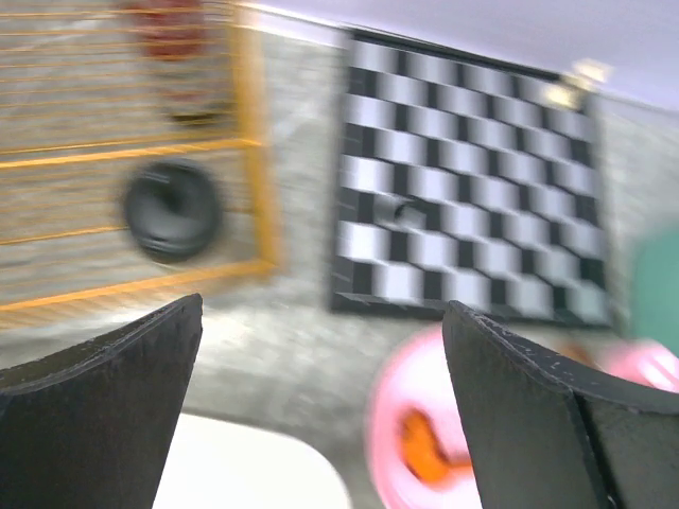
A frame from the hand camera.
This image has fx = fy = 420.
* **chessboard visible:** Yes.
